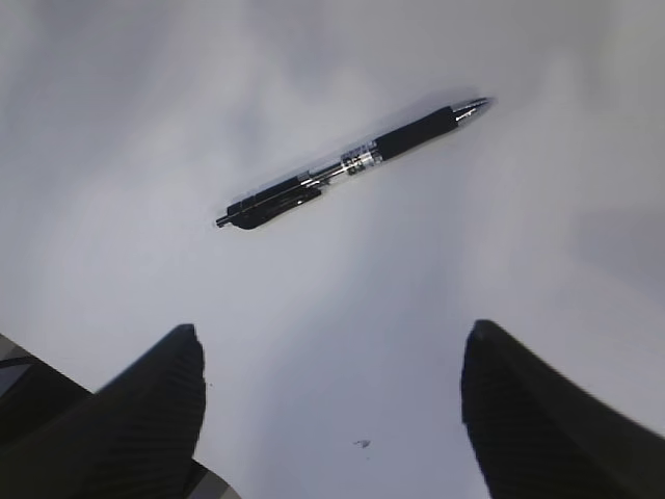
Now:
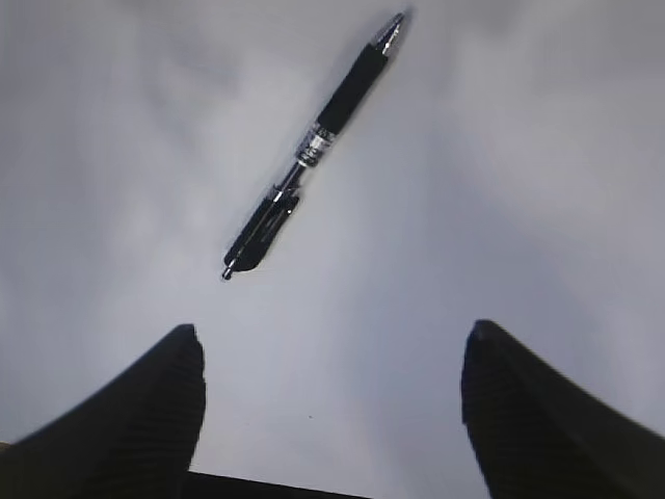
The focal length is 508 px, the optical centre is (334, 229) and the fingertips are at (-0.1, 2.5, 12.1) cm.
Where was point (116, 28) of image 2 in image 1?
out of view
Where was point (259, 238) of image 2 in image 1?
[267, 207]
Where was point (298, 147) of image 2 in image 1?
[347, 152]
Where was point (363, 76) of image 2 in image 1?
[432, 127]
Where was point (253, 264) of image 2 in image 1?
[248, 226]
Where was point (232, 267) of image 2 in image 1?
[230, 218]
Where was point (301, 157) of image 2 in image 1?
[346, 162]
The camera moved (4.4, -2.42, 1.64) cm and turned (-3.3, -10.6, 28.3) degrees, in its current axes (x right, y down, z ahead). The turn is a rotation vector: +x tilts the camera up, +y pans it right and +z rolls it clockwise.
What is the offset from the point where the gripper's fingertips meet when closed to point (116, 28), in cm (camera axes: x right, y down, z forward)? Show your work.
Same point in image 1: out of view, so can't triangulate
Depth by eye ~ 23.2 cm
Right of the camera ~ -9.8 cm
Down from the camera ~ -9.1 cm
From the fingertips = (right, down, depth) - fingertips = (-9.8, -9.1, 23.2) - (-0.1, 2.5, 12.1) = (-9.7, -11.6, 11.1) cm
Between the fingers? no
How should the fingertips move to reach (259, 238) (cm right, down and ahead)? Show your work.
Same point in image 1: (267, 207)
Lens distortion: small
Corrected for the turn = (267, 207) rotated by (3.3, 10.6, -28.3) degrees = (348, 191)
Disparity in x = 348 - 259 = 89 px
Pixels from centre = 348 - 334 = 14 px
Depth = (focal length * move right - pixels from centre * move ahead) / disparity = (508 * 4.4 - 14 * 1.64) / 89 = (2235.2 - 22.96) / 89 = 2212.24 / 89 = 24.9 cm
Right of the camera = (x - centre x) * depth / focal length = (259 - 334) * 24.9 / 508 = -3.7 cm
Down from the camera = (y - centre y) * depth / focal length = (238 - 229) * 24.9 / 508 = 0.4 cm
From the fingertips = (right, down, depth) - fingertips = (-3.7, 0.4, 24.9) - (-0.1, 2.5, 12.1) = (-3.6, -2.1, 12.8) cm
Between the fingers? no
